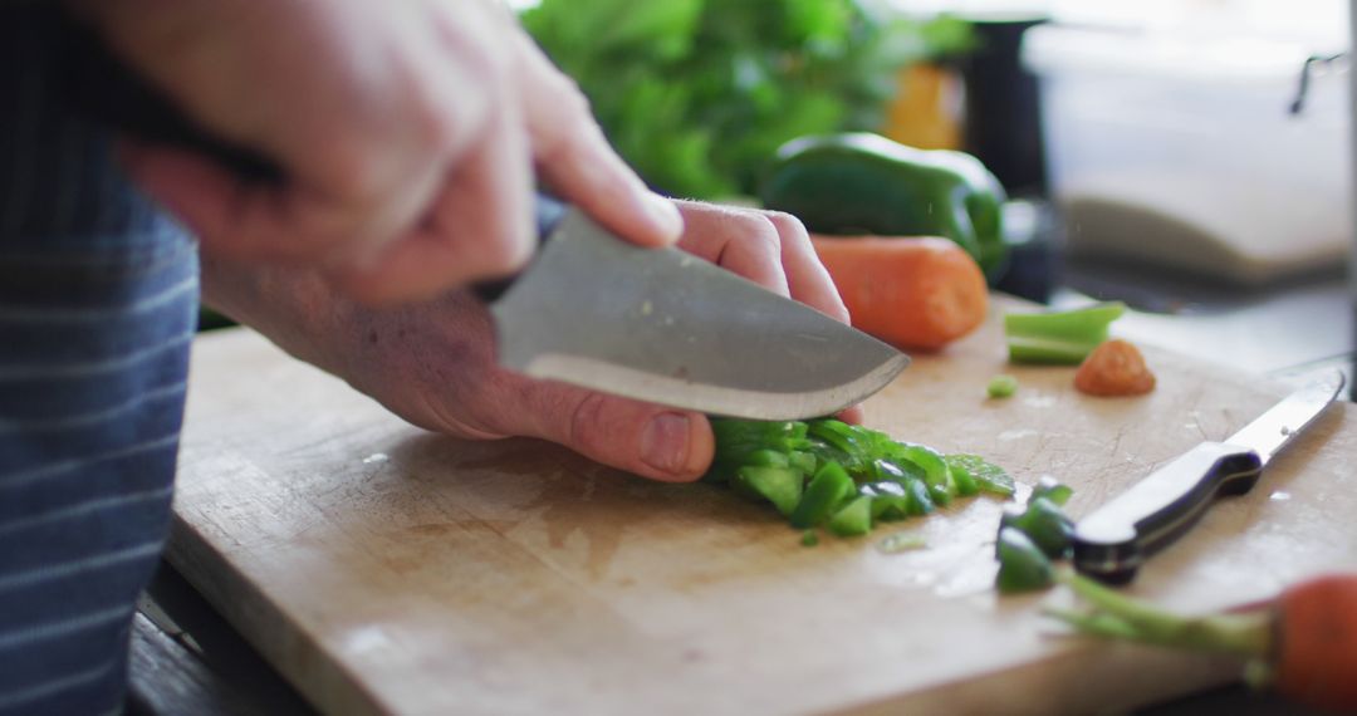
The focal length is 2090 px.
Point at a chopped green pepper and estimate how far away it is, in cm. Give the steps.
Location: (843, 474)
Opposite edges: (715, 460), (1012, 490)
Apparent span = √((1012 - 715)² + (490 - 460)²) = 299 px
Real span ≈ 9.6 cm
Distance = focal length × real span / apparent span = 2090 × 9.6 / 299 = 67.1 cm
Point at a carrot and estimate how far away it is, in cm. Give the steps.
Location: (906, 287)
Opposite edges: (816, 253), (984, 313)
Apparent span = √((984 - 816)² + (313 - 253)²) = 178 px
Real span ≈ 7.2 cm
Distance = focal length × real span / apparent span = 2090 × 7.2 / 178 = 84.5 cm
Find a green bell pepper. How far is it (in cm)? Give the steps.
Location: (887, 192)
Opposite edges: (770, 168), (999, 215)
Apparent span = √((999 - 770)² + (215 - 168)²) = 234 px
Real span ≈ 10.3 cm
Distance = focal length × real span / apparent span = 2090 × 10.3 / 234 = 92.0 cm
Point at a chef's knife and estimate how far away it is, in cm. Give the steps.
Location: (596, 299)
Opposite edges: (73, 88), (867, 393)
Apparent span = √((867 - 73)² + (393 - 88)²) = 851 px
Real span ≈ 25.4 cm
Distance = focal length × real span / apparent span = 2090 × 25.4 / 851 = 62.4 cm
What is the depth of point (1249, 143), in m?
0.960
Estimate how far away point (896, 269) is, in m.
0.838
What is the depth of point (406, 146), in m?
0.527
